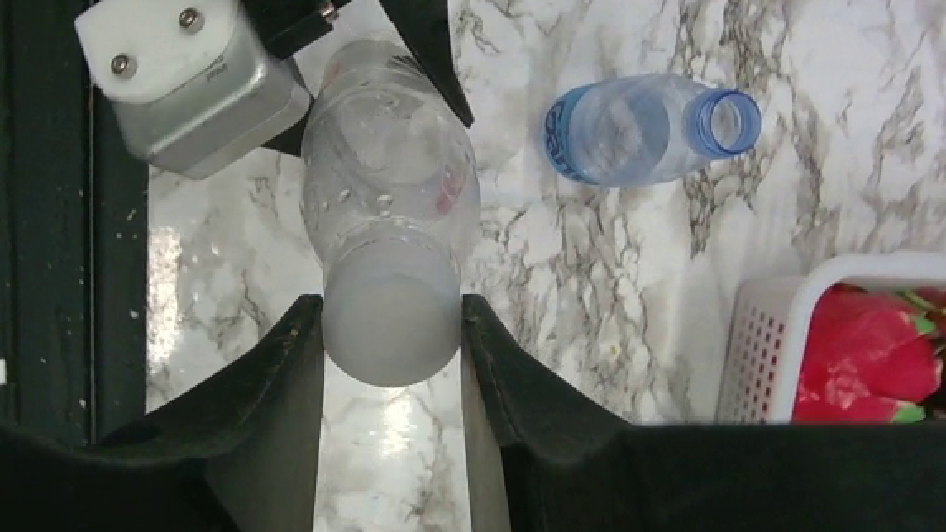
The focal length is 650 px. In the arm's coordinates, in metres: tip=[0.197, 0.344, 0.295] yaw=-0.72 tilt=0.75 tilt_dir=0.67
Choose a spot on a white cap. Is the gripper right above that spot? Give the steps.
White cap: pixel (392, 293)
Where the gripper would land: (394, 308)
Error right in the picture ≈ -0.001 m
Error up in the picture ≈ 0.006 m
Picture right, in the arm's axes = (cos(yaw), sin(yaw)) = (cos(-0.72), sin(-0.72)) = (0.752, -0.659)
Picture up, in the arm's axes = (-sin(yaw), cos(yaw)) = (0.659, 0.752)
Move = error right × picture right + error up × picture up = -0.001 × (0.752, -0.659) + 0.006 × (0.659, 0.752) = (0.003, 0.005) m
Target = tip + move = (0.197, 0.344) + (0.003, 0.005) = (0.200, 0.349) m
Distance to move = √(0.003² + 0.005²) = 0.006 m
Lined up (within 0.02 m)? 0.006 < 0.02, so yes
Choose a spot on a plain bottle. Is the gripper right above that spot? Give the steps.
Plain bottle: pixel (389, 185)
Where the gripper would land: (394, 308)
Error right in the picture ≈ 0.003 m
Error up in the picture ≈ 0.025 m
Picture right, in the arm's axes = (cos(yaw), sin(yaw)) = (cos(-0.72), sin(-0.72)) = (0.752, -0.659)
Picture up, in the arm's axes = (-sin(yaw), cos(yaw)) = (0.659, 0.752)
Move = error right × picture right + error up × picture up = 0.003 × (0.752, -0.659) + 0.025 × (0.659, 0.752) = (0.019, 0.017) m
Target = tip + move = (0.197, 0.344) + (0.019, 0.017) = (0.216, 0.361) m
Distance to move = √(0.019² + 0.017²) = 0.025 m
Lined up (within 0.02 m)? 0.025 ≥ 0.02, so no
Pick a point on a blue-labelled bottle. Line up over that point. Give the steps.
Blue-labelled bottle: pixel (654, 128)
Where the gripper would land: (394, 308)
Error right in the picture ≈ 0.147 m
Error up in the picture ≈ 0.042 m
Picture right, in the arm's axes = (cos(yaw), sin(yaw)) = (cos(-0.72), sin(-0.72)) = (0.752, -0.659)
Picture up, in the arm's axes = (-sin(yaw), cos(yaw)) = (0.659, 0.752)
Move = error right × picture right + error up × picture up = 0.147 × (0.752, -0.659) + 0.042 × (0.659, 0.752) = (0.138, -0.065) m
Target = tip + move = (0.197, 0.344) + (0.138, -0.065) = (0.335, 0.279) m
Distance to move = √(0.138² + (-0.065)²) = 0.153 m
Already lined up (within 0.02 m)? 0.153 ≥ 0.02, so no
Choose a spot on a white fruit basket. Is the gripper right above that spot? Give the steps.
White fruit basket: pixel (774, 306)
Where the gripper would land: (394, 308)
Error right in the picture ≈ 0.273 m
Error up in the picture ≈ -0.072 m
Picture right, in the arm's axes = (cos(yaw), sin(yaw)) = (cos(-0.72), sin(-0.72)) = (0.752, -0.659)
Picture up, in the arm's axes = (-sin(yaw), cos(yaw)) = (0.659, 0.752)
Move = error right × picture right + error up × picture up = 0.273 × (0.752, -0.659) + (-0.072) × (0.659, 0.752) = (0.158, -0.234) m
Target = tip + move = (0.197, 0.344) + (0.158, -0.234) = (0.355, 0.110) m
Distance to move = √(0.158² + (-0.234)²) = 0.282 m
Lined up (within 0.02 m)? 0.282 ≥ 0.02, so no
